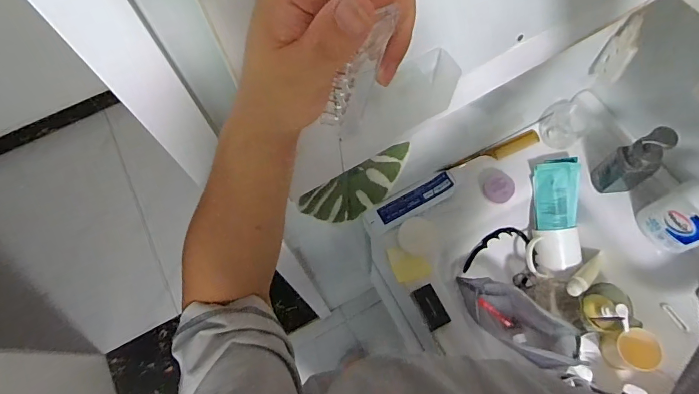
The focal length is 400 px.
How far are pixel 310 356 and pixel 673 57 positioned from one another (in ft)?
4.297

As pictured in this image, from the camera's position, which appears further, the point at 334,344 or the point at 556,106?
the point at 334,344

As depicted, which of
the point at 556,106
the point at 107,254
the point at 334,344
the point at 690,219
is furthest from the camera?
the point at 107,254

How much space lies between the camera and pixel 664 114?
684 mm

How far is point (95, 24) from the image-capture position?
0.212 m

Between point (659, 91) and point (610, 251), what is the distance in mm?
293

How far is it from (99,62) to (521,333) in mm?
778

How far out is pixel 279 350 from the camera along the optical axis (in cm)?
31.9

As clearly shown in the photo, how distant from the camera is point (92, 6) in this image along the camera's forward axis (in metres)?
0.203

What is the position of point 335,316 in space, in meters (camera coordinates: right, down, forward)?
(-0.054, 0.450, 1.510)

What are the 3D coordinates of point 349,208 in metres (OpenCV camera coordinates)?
(0.000, 0.017, 0.596)

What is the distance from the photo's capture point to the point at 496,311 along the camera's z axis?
0.767m

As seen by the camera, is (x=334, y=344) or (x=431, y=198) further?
(x=334, y=344)

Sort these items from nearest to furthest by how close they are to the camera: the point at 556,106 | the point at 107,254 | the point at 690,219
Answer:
the point at 690,219
the point at 556,106
the point at 107,254

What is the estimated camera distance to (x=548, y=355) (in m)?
0.672

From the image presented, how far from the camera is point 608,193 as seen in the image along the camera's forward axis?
73.6cm

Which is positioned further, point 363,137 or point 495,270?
point 495,270

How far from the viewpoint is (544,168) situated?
2.394 feet

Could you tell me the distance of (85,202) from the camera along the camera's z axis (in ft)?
5.145

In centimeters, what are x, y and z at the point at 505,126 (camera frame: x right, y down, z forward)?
(30.8, -13.9, 79.2)

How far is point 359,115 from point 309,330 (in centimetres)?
126.4

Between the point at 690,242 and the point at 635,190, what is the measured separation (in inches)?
4.89

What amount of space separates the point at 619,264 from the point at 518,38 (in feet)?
1.902
